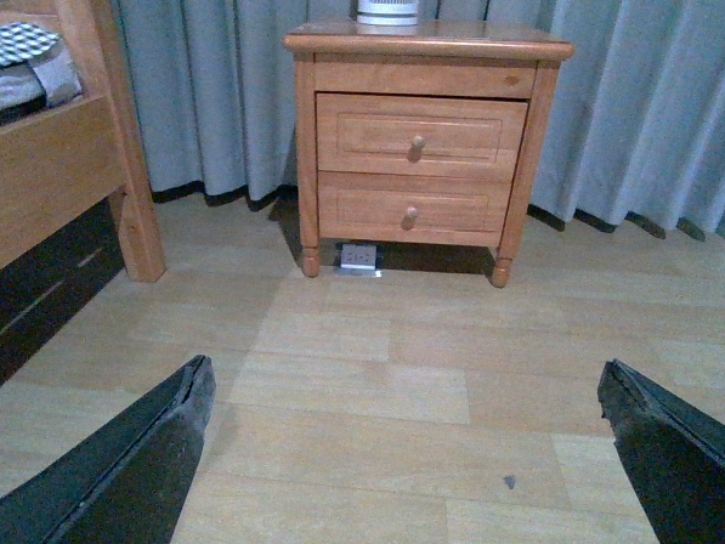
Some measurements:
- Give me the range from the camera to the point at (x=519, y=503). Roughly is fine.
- The point at (x=519, y=503) sits about 63 cm away.
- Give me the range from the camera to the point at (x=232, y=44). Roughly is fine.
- The point at (x=232, y=44) sits about 111 cm away.
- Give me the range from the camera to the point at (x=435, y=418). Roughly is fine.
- The point at (x=435, y=418) sits about 74 cm away.
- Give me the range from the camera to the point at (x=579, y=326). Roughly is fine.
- The point at (x=579, y=326) sits about 95 cm away.
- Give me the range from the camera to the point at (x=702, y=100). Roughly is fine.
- The point at (x=702, y=100) sits about 108 cm away.
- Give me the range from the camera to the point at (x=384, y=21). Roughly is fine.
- The point at (x=384, y=21) sits about 90 cm away.
